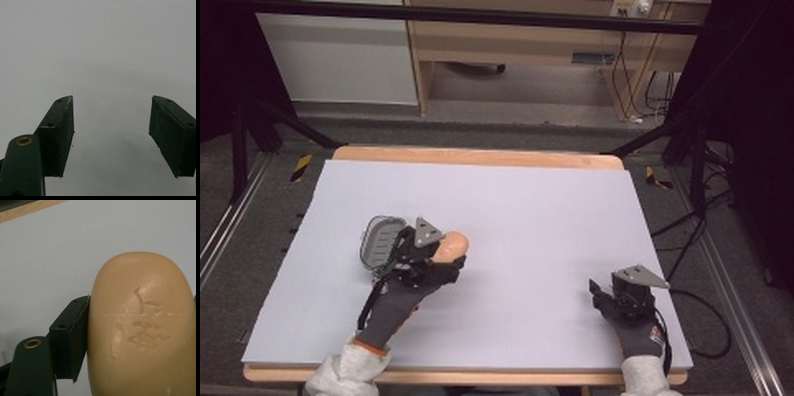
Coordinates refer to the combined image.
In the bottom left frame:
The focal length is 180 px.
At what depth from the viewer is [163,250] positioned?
0.258 meters

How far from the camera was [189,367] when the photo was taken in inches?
2.55

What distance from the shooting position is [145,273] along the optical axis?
0.077m

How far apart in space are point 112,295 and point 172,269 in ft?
0.104

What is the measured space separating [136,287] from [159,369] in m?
0.034

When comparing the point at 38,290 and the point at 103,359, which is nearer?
the point at 103,359

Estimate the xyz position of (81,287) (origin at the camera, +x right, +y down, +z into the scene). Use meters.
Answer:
(-0.020, -0.013, 0.238)

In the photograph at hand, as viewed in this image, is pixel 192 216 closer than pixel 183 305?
No

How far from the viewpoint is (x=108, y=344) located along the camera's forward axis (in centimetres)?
7.0

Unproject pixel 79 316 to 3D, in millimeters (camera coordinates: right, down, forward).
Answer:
(-8, 8, 79)

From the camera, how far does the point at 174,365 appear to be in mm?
64

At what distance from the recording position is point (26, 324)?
0.220m

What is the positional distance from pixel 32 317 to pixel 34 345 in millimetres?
164

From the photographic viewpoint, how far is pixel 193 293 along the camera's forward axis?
8.30 inches

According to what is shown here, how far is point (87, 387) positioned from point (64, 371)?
4.58 inches

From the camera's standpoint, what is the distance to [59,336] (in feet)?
0.225

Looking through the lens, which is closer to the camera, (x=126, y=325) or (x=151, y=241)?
(x=126, y=325)

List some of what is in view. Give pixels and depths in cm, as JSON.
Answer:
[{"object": "soap", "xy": [145, 326], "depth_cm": 6.9}]
